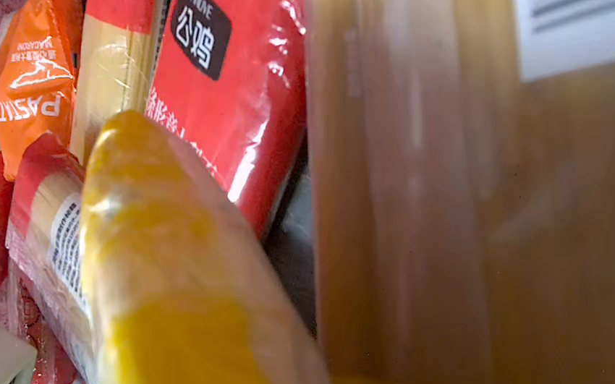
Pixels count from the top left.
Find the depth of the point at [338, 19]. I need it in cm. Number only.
10.1
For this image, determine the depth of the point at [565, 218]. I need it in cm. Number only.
7.3
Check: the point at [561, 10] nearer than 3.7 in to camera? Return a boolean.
true
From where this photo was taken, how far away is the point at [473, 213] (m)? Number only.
0.082
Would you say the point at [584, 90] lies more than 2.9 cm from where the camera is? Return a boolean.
true
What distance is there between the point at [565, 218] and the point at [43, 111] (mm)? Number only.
360
